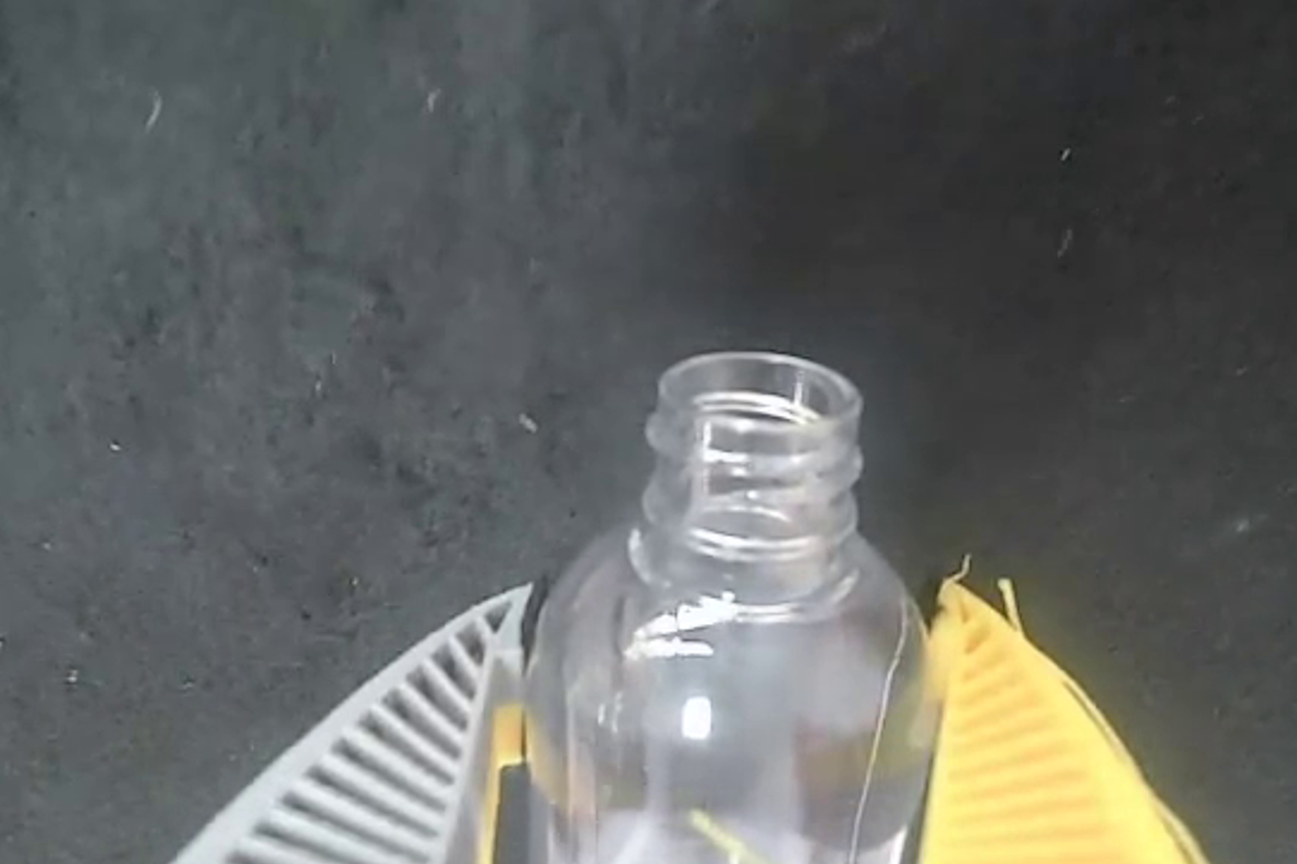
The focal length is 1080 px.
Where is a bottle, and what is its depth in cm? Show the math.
Pixel: (731, 707)
Endpoints: (527, 703), (934, 703)
Span in the image = 934 - 527 = 407 px
True span ≈ 4.4 cm
Distance from the camera = focal length × true span / span in the image = 1080 × 4.4 / 407 = 11.7 cm
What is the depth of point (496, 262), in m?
0.161
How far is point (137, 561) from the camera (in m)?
0.182
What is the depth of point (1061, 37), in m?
0.148
